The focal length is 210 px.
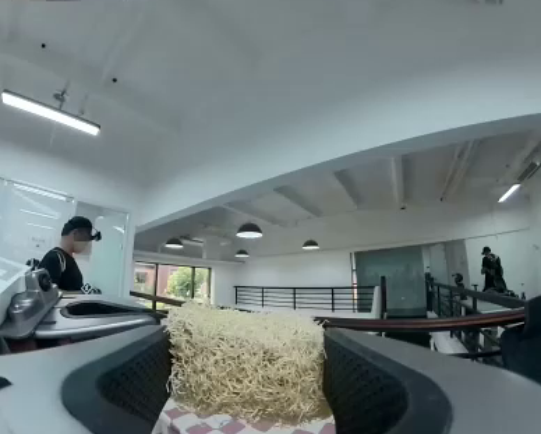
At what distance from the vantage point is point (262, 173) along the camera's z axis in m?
1.93

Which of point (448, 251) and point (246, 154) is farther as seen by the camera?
point (448, 251)

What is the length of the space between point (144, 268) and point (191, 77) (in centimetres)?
614.3

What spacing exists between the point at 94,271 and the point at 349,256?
22.469ft

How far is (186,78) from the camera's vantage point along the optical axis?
236.4 centimetres

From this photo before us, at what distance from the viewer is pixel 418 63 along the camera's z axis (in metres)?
1.31

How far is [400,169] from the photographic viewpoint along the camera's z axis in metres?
4.10

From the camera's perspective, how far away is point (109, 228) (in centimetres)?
298.7

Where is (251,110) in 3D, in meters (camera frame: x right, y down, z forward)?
(-0.204, -1.224, 2.287)

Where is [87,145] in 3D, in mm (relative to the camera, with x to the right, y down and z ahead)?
(-3067, -1253, 2738)

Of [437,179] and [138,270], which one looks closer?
[437,179]

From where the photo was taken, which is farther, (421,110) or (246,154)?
(246,154)

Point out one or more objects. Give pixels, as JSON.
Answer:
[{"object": "scrubber", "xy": [248, 362]}]

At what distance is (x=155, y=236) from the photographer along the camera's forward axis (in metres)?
6.00

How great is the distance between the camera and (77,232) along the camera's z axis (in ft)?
4.73

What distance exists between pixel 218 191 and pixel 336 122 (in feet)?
4.48

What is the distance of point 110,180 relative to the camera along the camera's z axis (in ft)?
9.95

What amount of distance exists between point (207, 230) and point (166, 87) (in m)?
5.28
